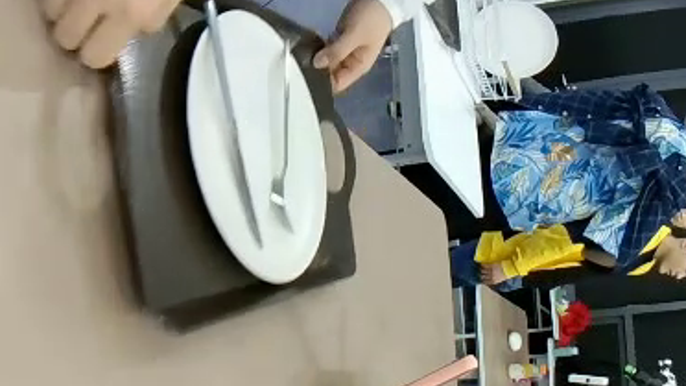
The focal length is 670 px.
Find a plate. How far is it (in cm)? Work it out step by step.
Pixel: (279, 259)
Opposite edges: (230, 11), (284, 283)
Span in pixels = sqrt((284 - 230)^2 + (283 - 11)^2) = 277 px
Real span: about 23.8 cm
Distance from the camera = focal length * real span / span in pixels = 670 * 23.8 / 277 = 57.6 cm
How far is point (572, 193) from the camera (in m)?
2.00
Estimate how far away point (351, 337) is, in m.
0.81
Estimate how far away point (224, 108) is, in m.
0.52
